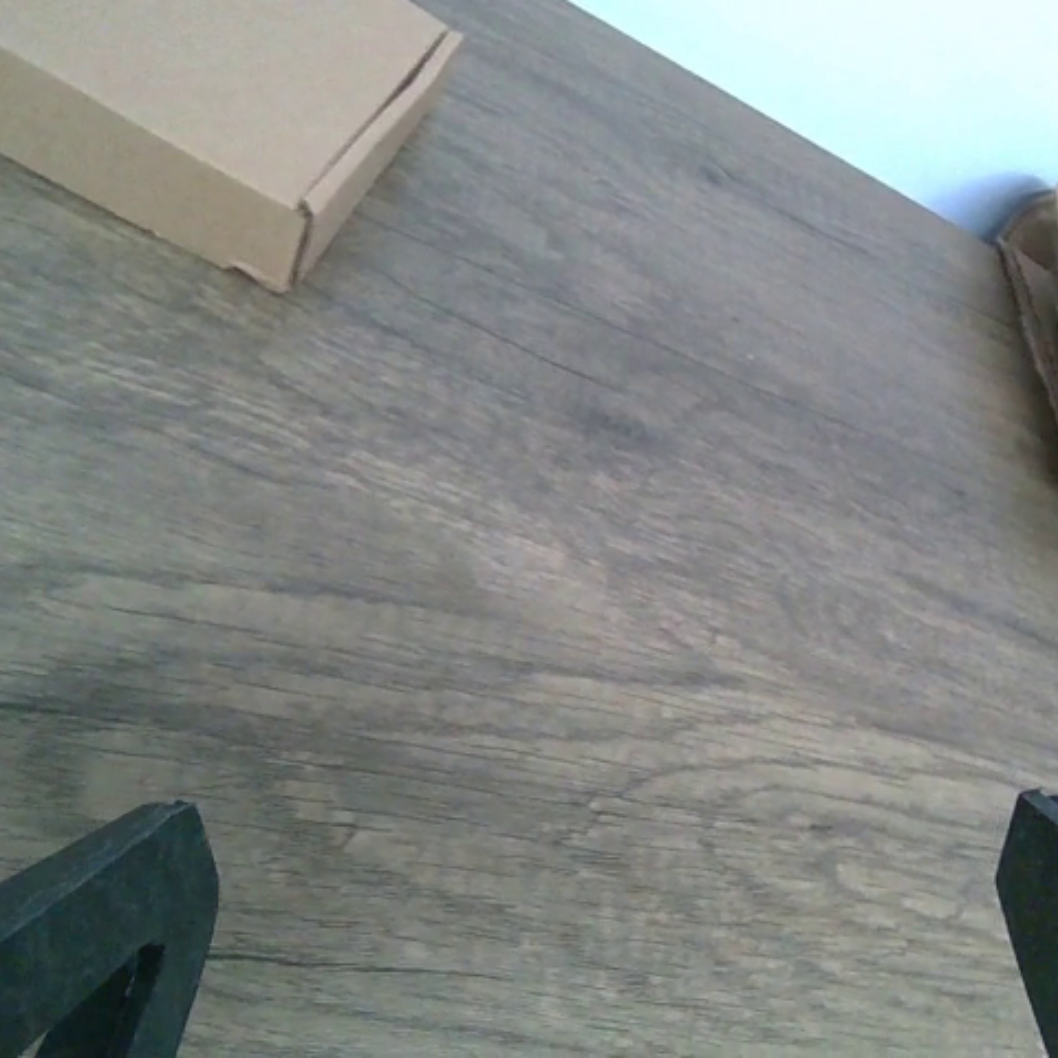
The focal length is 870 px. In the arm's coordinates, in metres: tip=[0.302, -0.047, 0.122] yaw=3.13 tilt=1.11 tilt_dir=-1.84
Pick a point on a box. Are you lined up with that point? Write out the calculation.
Box: pixel (177, 100)
Going straight down, the gripper lands at: (357, 986)
Error right in the picture ≈ -0.092 m
Error up in the picture ≈ 0.207 m
Picture right, in the arm's axes = (cos(yaw), sin(yaw)) = (cos(3.13), sin(3.13)) = (-1.000, 0.012)
Picture up, in the arm's axes = (-sin(yaw), cos(yaw)) = (-0.012, -1.000)
Move = error right × picture right + error up × picture up = -0.092 × (-1.000, 0.012) + 0.207 × (-0.012, -1.000) = (0.090, -0.208) m
Goal = tip + move = (0.302, -0.047) + (0.090, -0.208) = (0.392, -0.255) m
Length of the move = √(0.090² + (-0.208)²) = 0.227 m
Lined up (within 0.02 m)? 0.227 ≥ 0.02, so no
